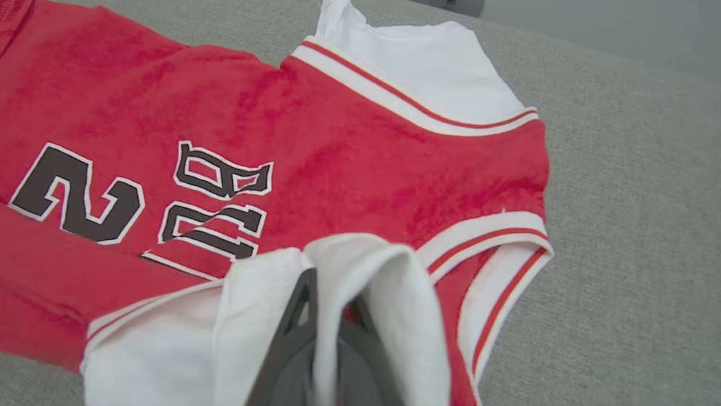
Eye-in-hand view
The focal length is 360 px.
Estimate how far from the lens the spot at pixel (612, 264) is. Answer in centimeters. Answer in JSON. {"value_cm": 19.4}
what is distance of the spot at pixel (123, 282) to the camera
Answer in centimeters. Answer in JSON. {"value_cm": 11.9}
Which of these is closer to the viewer: the spot at pixel (691, 152) or the spot at pixel (506, 147)? Answer in JSON. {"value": "spot at pixel (506, 147)"}
How far from the camera would you say the spot at pixel (363, 60) is? Answer in centimeters. Answer in JSON. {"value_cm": 22.0}
How far back from the lens is the spot at pixel (25, 2)? Answer in centimeters. Answer in JSON. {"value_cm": 22.6}
please estimate depth for the spot at pixel (597, 384)
Answer in centimeters. Answer in JSON. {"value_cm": 16.3}
